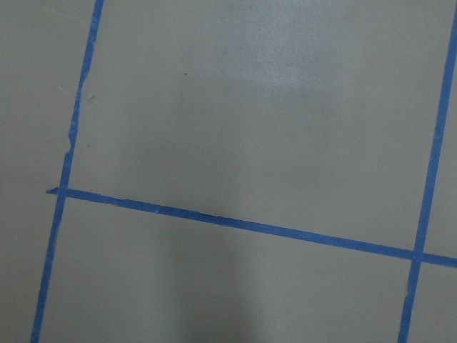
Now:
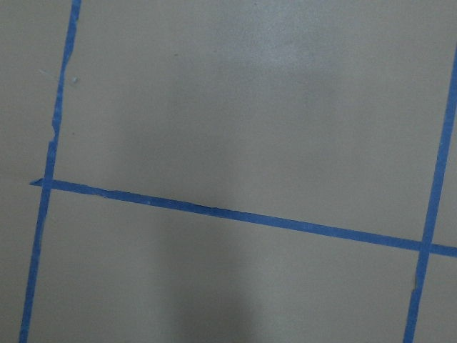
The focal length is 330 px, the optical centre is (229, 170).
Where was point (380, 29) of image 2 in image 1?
[374, 53]
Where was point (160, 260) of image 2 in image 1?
[167, 266]
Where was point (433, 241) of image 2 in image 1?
[424, 251]
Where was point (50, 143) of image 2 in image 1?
[66, 154]
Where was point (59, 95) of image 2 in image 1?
[76, 110]
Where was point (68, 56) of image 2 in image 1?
[85, 73]
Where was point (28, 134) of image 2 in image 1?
[46, 146]
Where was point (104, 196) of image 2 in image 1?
[115, 204]
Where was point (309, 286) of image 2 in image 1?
[307, 292]
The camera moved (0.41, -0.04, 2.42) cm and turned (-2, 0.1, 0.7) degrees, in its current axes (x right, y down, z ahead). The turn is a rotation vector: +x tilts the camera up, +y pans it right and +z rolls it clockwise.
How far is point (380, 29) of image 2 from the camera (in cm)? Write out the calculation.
Same point in image 1: (374, 53)
Lens distortion: small
Corrected for the turn = (374, 53) rotated by (2, -0.1, -0.7) degrees = (374, 38)
Shift in y = 38 − 29 = 9 px, too small to triangulate
Estimated depth ≈ 33.6 cm
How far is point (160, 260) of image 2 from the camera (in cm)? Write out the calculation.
Same point in image 1: (167, 266)
Lens distortion: small
Corrected for the turn = (167, 266) rotated by (2, -0.1, -0.7) degrees = (168, 254)
Shift in x = 168 − 160 = 8 px, too small to triangulate
Estimated depth ≈ 35.3 cm
